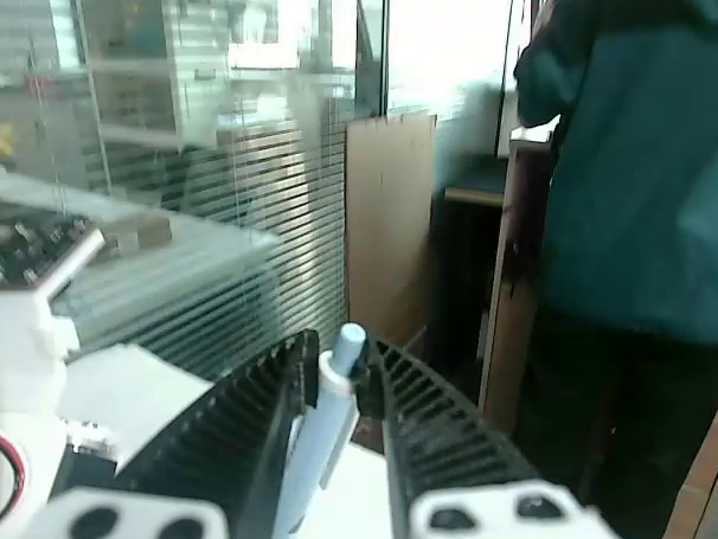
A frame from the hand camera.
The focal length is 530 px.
### Which sits in front relative to the camera, the spot at (181, 23) or the spot at (515, 172)?
a) the spot at (181, 23)
b) the spot at (515, 172)
a

### How far would I have to move to get from the spot at (279, 14) to the spot at (202, 4) in a straight line?
a) 173 mm
b) 81 mm
a

### Camera-to-spot at (202, 4) range?
a) 850 mm
b) 403 mm
a

